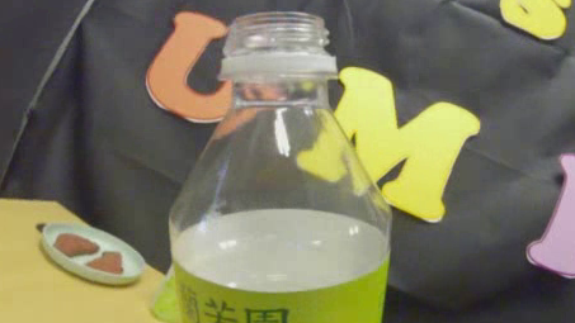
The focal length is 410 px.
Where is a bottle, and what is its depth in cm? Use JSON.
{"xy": [279, 215], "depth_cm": 9.6}
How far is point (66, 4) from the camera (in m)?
0.940
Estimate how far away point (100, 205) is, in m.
0.932
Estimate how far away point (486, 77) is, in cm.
82.4
